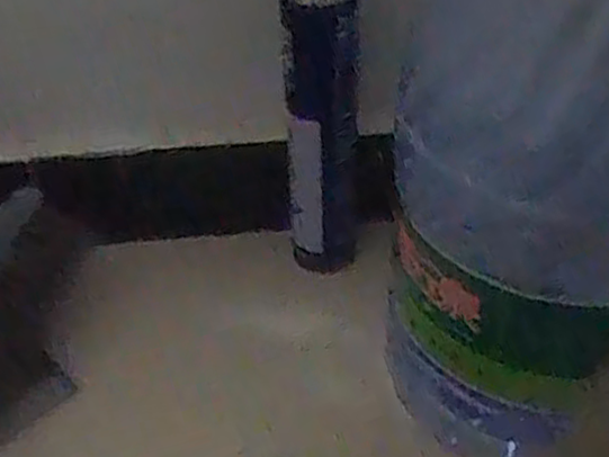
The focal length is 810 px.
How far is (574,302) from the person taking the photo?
46.6 cm

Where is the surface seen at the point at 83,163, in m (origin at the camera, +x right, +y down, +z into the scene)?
(-0.206, -0.061, 0.770)

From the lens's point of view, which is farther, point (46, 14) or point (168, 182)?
point (168, 182)

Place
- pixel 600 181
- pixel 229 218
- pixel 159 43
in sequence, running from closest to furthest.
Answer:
pixel 600 181, pixel 159 43, pixel 229 218

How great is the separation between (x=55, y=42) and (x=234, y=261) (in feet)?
0.893

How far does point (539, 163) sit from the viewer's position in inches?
16.96

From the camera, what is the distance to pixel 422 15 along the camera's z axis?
0.654m

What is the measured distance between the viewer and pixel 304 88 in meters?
0.662

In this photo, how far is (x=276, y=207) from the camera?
809 mm

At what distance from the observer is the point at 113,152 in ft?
2.523

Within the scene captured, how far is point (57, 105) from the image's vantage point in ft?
2.319

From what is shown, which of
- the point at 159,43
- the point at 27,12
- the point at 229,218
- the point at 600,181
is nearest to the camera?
the point at 600,181

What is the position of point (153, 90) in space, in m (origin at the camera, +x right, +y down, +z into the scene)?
(-0.132, -0.121, 0.715)

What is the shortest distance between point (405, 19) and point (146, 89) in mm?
232

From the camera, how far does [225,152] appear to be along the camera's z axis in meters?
0.769

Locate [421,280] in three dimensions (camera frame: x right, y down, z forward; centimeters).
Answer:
(7.9, 3.5, 54.1)

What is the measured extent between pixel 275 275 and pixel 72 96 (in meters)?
0.249

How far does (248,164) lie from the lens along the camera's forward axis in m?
0.777

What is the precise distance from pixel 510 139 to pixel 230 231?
43.6 cm

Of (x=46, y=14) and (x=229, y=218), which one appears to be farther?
(x=229, y=218)

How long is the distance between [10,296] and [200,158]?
8.28 inches

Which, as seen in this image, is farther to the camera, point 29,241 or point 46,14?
point 29,241

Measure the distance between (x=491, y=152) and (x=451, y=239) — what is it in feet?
0.194
